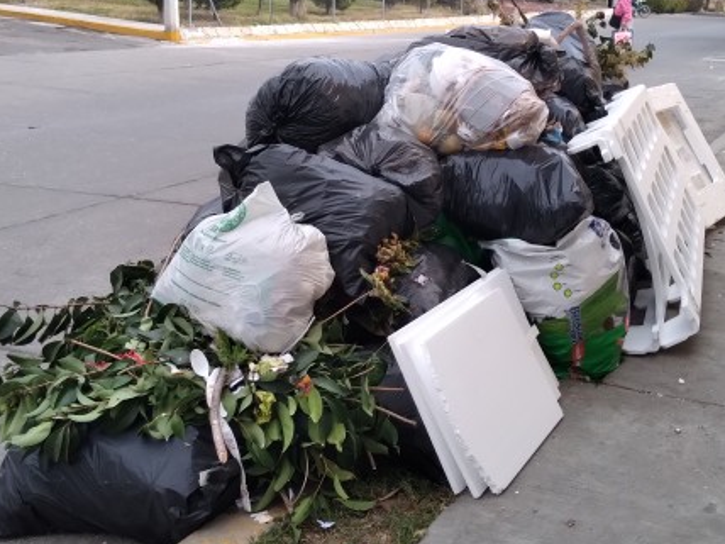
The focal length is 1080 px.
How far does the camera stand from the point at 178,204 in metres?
7.72

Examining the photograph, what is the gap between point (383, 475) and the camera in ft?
11.9

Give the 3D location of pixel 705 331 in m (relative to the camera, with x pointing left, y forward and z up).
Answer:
(-1.60, 5.05, -0.28)

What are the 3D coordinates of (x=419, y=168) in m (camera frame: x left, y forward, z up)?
(-0.22, 4.13, 0.40)

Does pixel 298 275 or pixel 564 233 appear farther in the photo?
pixel 564 233

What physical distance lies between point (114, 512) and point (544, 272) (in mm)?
1878

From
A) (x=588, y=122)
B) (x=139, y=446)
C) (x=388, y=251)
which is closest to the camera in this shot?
(x=139, y=446)

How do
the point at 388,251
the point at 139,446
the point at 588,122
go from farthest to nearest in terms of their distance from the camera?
1. the point at 588,122
2. the point at 388,251
3. the point at 139,446

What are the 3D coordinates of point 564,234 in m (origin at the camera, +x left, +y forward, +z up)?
(-0.79, 4.19, 0.15)

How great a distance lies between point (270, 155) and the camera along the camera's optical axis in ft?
13.6

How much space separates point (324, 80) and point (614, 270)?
4.60ft

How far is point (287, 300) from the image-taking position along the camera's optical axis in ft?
11.6

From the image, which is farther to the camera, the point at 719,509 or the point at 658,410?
the point at 658,410

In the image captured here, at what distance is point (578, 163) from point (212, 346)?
2.00 m

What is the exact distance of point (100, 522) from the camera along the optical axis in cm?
329

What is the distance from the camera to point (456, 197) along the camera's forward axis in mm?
4304

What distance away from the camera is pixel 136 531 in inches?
128

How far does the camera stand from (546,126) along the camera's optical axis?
461cm

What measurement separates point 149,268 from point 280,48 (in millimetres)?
20058

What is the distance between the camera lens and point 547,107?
4894 mm

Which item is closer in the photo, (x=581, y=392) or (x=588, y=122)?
(x=581, y=392)

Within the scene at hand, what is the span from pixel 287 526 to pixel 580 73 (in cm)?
327

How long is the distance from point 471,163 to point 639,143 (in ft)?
4.83
